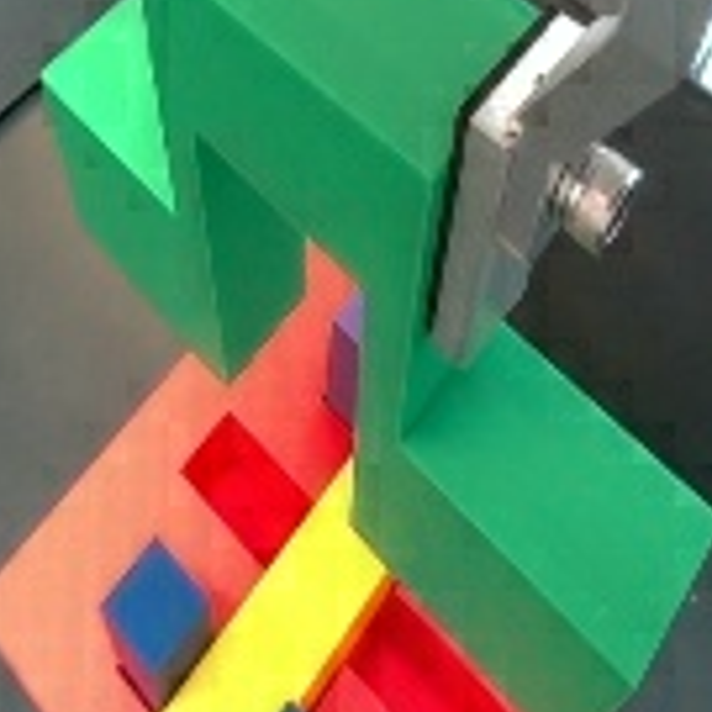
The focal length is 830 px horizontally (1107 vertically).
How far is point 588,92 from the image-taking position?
106 mm

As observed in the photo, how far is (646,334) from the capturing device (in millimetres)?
428

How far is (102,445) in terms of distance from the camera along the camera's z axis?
0.443m

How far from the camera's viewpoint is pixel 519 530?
0.158 metres

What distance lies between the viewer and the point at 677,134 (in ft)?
1.203

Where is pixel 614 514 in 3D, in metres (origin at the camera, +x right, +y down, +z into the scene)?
(0.048, 0.022, 0.160)

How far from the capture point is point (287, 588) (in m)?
0.338

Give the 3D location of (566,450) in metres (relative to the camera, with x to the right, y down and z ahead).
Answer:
(0.041, 0.014, 0.165)

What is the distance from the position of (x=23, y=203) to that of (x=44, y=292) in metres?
0.057

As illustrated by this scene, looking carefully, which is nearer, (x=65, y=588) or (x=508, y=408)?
(x=508, y=408)

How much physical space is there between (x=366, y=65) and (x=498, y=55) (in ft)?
0.066

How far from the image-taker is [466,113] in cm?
12.5

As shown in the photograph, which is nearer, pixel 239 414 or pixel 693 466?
pixel 239 414

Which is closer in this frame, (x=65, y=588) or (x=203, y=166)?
(x=203, y=166)

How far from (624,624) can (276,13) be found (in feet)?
0.328

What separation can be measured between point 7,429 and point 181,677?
18.4 centimetres

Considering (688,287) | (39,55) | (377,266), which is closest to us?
(377,266)

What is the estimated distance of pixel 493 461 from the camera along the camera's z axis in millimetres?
164

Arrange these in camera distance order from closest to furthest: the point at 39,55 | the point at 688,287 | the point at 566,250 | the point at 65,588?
the point at 65,588 < the point at 688,287 < the point at 566,250 < the point at 39,55

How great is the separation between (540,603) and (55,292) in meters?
0.394

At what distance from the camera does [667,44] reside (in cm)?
9.6

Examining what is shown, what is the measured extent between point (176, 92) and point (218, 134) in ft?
0.039

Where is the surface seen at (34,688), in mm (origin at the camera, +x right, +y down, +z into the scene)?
(-136, 105, 337)
